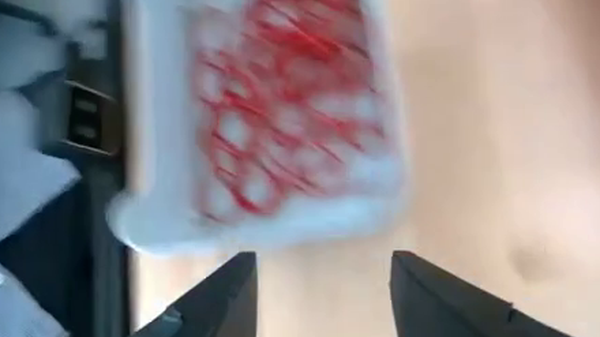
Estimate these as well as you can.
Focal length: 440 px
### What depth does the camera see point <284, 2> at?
11.3in

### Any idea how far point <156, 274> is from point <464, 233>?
7.7in

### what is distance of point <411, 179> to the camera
9.7in

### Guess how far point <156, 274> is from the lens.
11.5in

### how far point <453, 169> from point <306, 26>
4.8in

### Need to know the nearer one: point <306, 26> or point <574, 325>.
point <574, 325>

